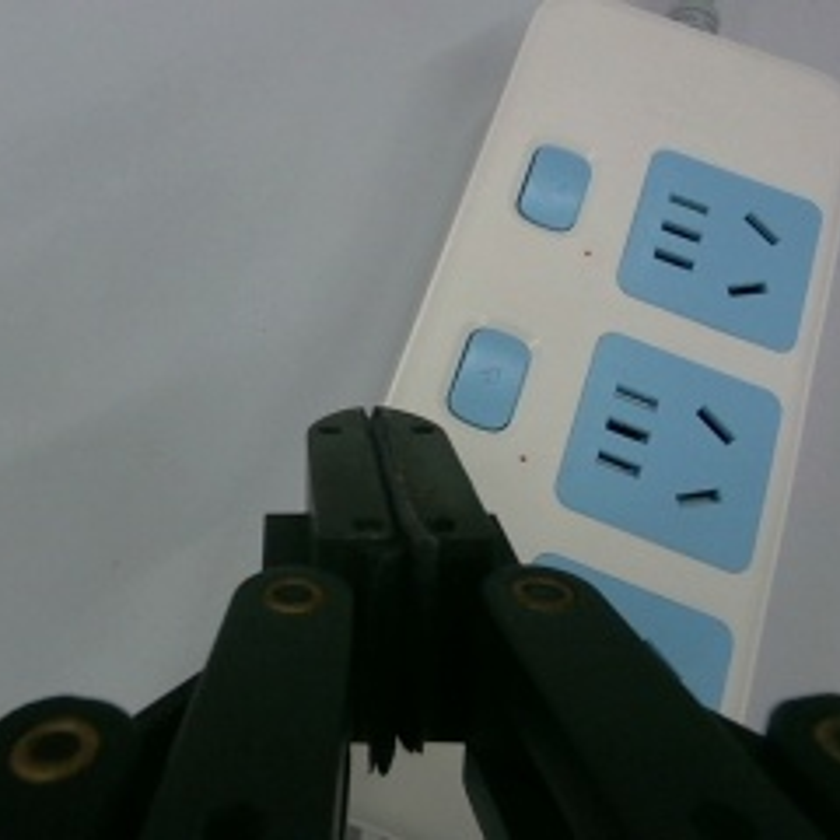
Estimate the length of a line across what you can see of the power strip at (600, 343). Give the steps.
Physical size ≈ 6.9 cm
Edge pixels: (426, 307), (806, 387)
Size in pixels = sqrt((806 - 426)^2 + (387 - 307)^2) = 388 px
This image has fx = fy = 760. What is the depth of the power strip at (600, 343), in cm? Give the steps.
Distance from the camera = focal length * physical size / size in pixels = 760 * 6.9 / 388 = 13.5 cm
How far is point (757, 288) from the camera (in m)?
0.14
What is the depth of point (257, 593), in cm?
7.3
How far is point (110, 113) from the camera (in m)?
0.18
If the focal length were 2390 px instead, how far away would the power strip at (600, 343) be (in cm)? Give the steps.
Distance from the camera = focal length * physical size / size in pixels = 2390 * 6.9 / 388 = 42.5 cm
